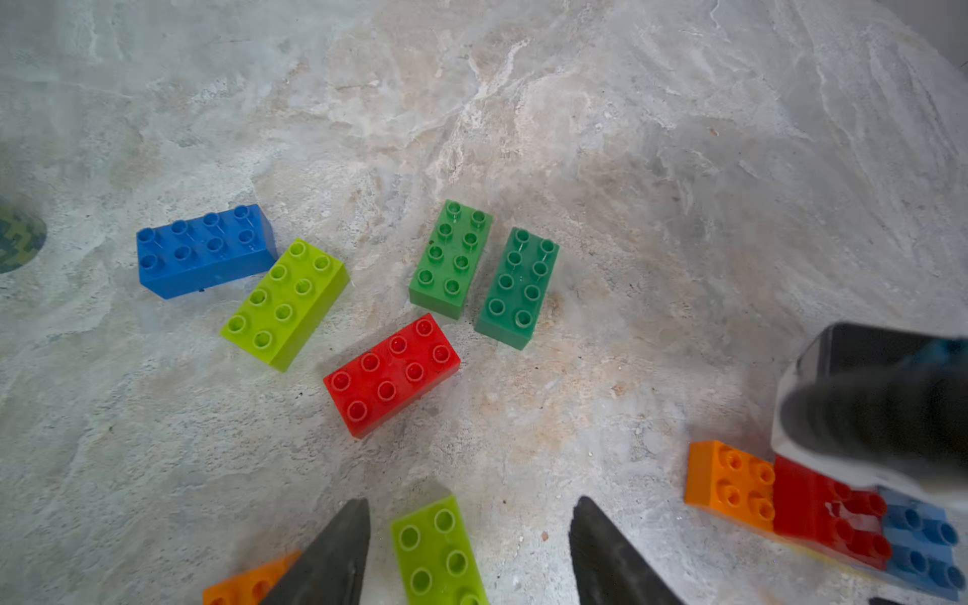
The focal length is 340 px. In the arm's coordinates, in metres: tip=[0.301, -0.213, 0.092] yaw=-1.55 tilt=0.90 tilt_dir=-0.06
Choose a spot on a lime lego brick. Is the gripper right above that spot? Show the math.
Lime lego brick: at (438, 555)
Going straight down, the gripper lands at: (457, 497)
Offset right in the picture: about -0.007 m
Offset up in the picture: about -0.021 m
Picture right, in the arm's axes = (cos(yaw), sin(yaw)) = (cos(-1.55), sin(-1.55)) = (0.021, -1.000)
Picture up, in the arm's axes = (-sin(yaw), cos(yaw)) = (1.000, 0.021)
Move = offset right * picture right + offset up * picture up = -0.007 * (0.021, -1.000) + (-0.021) * (1.000, 0.021) = (-0.021, 0.007) m
Goal = tip + move = (0.301, -0.213) + (-0.021, 0.007) = (0.280, -0.206) m
Distance to move = sqrt((-0.021)^2 + 0.007^2) = 0.022 m
Lined up (within 0.02 m)? 0.022 >= 0.02, so no
